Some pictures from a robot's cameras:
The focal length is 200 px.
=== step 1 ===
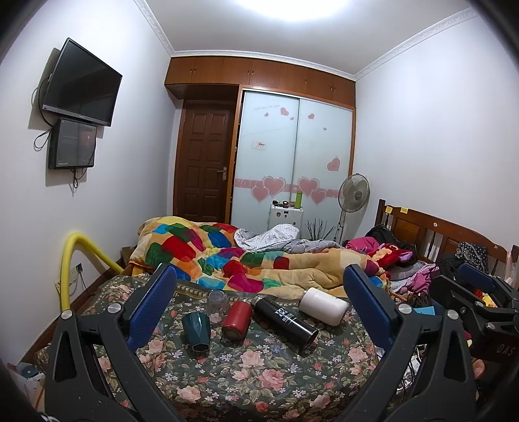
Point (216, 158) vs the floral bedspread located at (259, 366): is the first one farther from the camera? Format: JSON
{"answer": true}
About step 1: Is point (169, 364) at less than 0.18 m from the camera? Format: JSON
{"answer": false}
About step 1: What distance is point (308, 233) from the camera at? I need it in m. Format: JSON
{"answer_m": 2.48}
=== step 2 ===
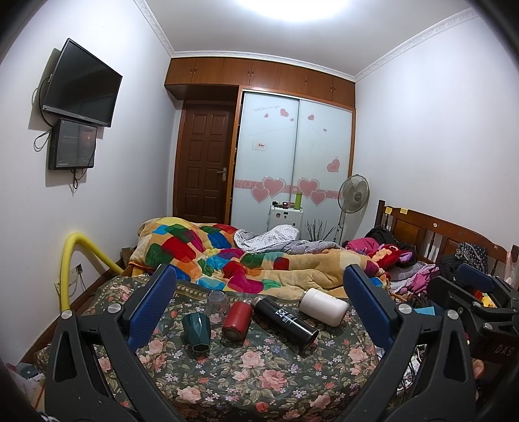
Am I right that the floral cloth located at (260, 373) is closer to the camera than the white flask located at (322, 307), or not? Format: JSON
{"answer": true}
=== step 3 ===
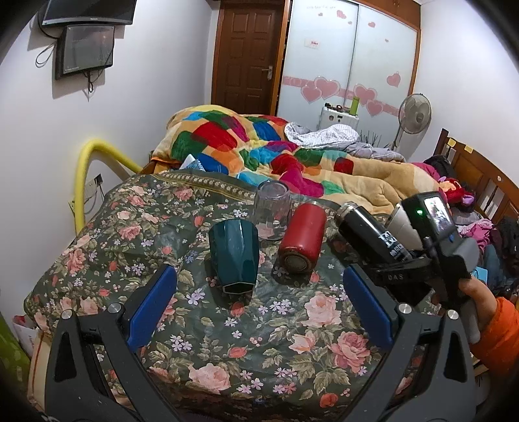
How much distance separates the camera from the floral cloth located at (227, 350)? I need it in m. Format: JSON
{"answer_m": 0.19}
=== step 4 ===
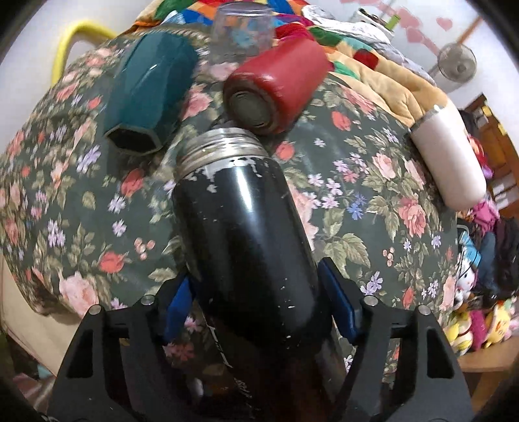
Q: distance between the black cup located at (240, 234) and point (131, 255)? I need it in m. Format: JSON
{"answer_m": 0.09}
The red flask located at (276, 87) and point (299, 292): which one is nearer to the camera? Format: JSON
{"answer": "point (299, 292)"}
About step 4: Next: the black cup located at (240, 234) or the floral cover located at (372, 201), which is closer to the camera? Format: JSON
{"answer": "black cup"}
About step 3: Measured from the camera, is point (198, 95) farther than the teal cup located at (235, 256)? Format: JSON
{"answer": true}
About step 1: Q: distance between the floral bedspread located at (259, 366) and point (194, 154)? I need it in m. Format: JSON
{"answer_m": 2.92}
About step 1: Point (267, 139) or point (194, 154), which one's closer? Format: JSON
{"answer": "point (267, 139)"}
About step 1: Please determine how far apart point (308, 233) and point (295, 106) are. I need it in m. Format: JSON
{"answer_m": 1.62}
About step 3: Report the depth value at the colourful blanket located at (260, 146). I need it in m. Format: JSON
{"answer_m": 0.88}
